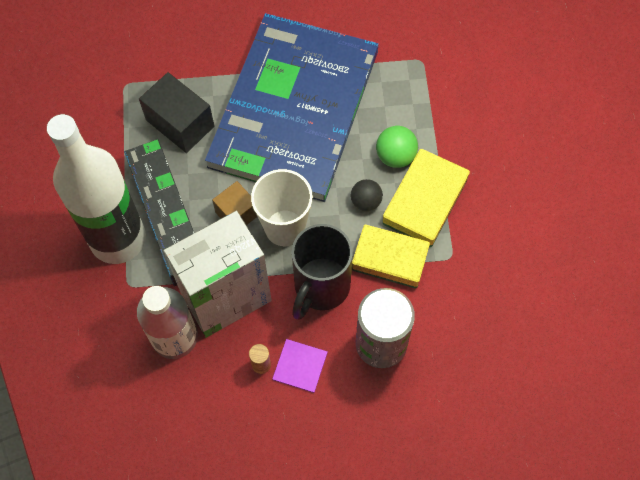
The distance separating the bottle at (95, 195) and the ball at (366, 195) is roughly 0.36m.
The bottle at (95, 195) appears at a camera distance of 1.13m.
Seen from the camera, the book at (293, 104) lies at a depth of 1.38m.
